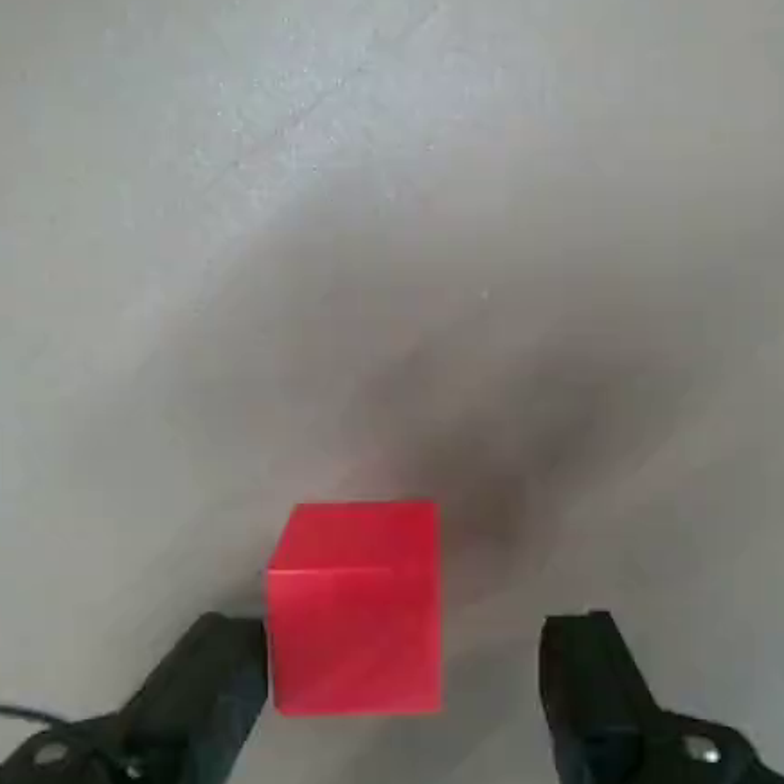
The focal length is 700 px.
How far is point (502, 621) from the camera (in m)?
0.180
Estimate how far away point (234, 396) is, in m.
0.162
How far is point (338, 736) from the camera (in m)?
0.187
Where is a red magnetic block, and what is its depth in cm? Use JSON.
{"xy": [353, 572], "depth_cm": 13.8}
